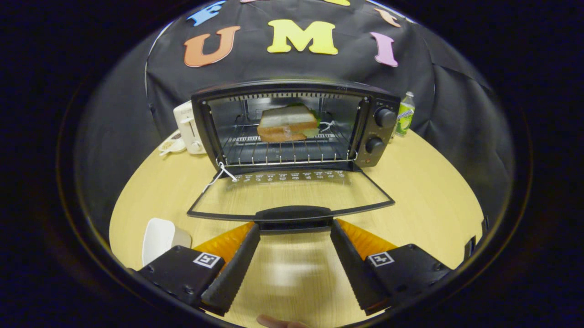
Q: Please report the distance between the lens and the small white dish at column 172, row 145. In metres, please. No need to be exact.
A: 0.35 meters
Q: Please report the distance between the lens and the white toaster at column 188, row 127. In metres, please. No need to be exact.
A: 0.26 meters
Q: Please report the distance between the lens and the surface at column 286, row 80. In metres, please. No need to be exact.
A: 0.16 meters
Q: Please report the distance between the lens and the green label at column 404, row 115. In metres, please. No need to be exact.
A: 0.31 meters
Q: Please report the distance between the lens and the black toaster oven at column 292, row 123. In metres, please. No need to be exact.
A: 0.24 meters
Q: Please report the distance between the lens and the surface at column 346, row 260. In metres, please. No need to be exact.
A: 0.09 meters
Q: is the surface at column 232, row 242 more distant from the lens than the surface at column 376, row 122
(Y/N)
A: N
